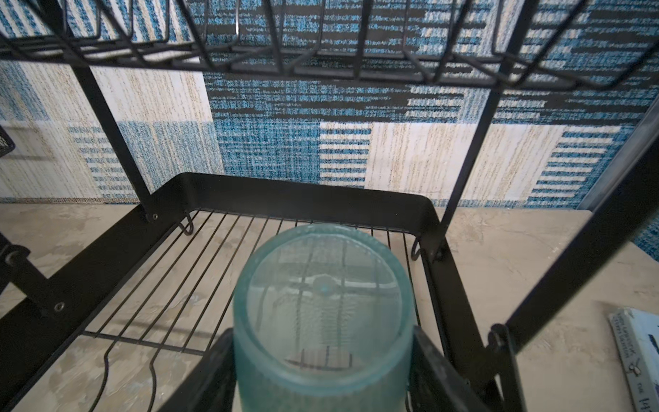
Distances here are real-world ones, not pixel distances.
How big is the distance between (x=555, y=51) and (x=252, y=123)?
366mm

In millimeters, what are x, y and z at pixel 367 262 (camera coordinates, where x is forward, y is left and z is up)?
(89, -14, -19)

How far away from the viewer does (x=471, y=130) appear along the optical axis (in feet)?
1.091

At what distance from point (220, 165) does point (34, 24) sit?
0.231m

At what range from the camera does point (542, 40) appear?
0.916 feet

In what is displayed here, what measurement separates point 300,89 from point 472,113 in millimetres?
222

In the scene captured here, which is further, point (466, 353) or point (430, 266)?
point (430, 266)

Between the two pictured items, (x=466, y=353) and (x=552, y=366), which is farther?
(x=552, y=366)

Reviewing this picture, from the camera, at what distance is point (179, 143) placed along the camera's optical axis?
1.101 feet

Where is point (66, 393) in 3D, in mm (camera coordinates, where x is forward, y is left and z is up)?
(172, 197, -130)

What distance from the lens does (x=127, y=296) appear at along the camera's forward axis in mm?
232

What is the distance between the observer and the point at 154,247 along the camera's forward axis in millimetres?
248

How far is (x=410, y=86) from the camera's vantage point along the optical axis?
0.302 metres

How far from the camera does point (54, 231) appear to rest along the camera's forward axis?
0.976 ft

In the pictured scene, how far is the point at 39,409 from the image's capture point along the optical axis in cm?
16.4

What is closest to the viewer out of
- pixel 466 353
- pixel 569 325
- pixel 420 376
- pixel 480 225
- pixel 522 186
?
pixel 420 376

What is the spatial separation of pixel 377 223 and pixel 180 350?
22.0 centimetres

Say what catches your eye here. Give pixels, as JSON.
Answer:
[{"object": "teal cup", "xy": [323, 300]}]
